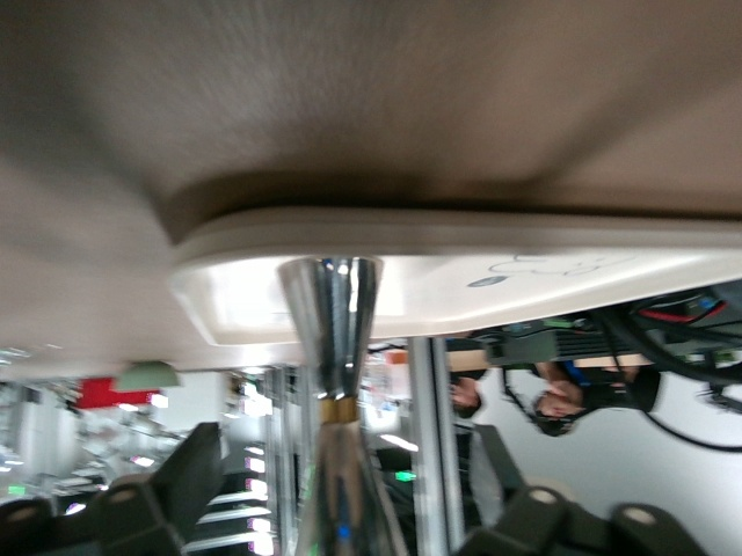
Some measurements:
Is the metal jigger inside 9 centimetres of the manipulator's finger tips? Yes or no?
yes
